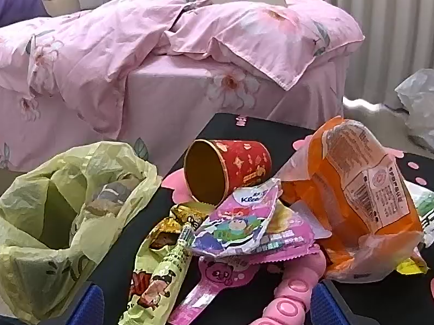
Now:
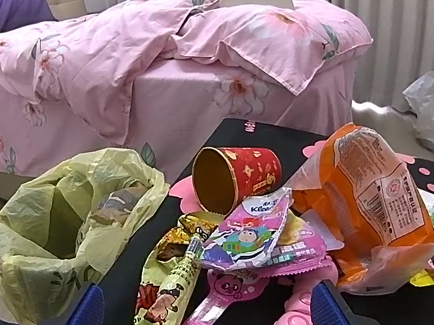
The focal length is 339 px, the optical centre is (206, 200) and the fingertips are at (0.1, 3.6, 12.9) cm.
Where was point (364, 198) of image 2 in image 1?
[352, 188]
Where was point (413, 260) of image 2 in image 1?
[399, 248]
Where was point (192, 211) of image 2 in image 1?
[184, 202]
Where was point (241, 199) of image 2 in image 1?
[231, 190]
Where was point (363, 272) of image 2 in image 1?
[351, 261]
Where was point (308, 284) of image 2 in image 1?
[297, 272]
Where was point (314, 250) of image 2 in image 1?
[302, 237]
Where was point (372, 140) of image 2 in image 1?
[359, 132]
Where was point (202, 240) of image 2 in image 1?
[193, 228]
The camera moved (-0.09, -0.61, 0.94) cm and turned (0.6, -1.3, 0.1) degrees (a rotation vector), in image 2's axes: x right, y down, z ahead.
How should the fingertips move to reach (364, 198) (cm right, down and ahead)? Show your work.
In image 1: (352, 188)
Lens distortion: too large to triangulate
Depth by eye ≈ 27.2 cm
Right of the camera ≈ 13.8 cm
Down from the camera ≈ -0.1 cm
From the fingertips = (right, down, depth) - fingertips = (13.8, -0.1, 27.2) - (0.1, 3.6, 12.9) = (13.7, -3.7, 14.3) cm
Between the fingers? no
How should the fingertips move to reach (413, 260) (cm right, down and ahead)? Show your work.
In image 1: (399, 248)
Lens distortion: too large to triangulate
Depth by eye ≈ 21.7 cm
Right of the camera ≈ 15.6 cm
Down from the camera ≈ 4.5 cm
From the fingertips = (right, down, depth) - fingertips = (15.6, 4.5, 21.7) - (0.1, 3.6, 12.9) = (15.5, 0.9, 8.8) cm
Between the fingers? no
